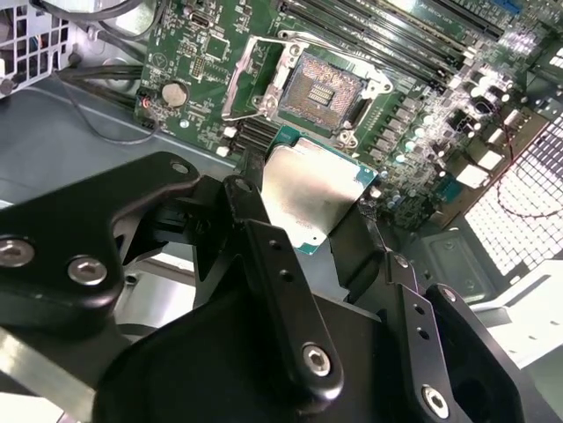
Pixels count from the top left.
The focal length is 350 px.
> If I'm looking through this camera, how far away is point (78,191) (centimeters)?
7.8cm
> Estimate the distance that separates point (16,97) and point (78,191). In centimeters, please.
26.6cm
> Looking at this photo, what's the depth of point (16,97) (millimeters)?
271mm
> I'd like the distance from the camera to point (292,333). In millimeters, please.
65mm
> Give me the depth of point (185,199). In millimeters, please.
102mm
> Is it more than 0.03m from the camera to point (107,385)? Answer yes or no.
yes
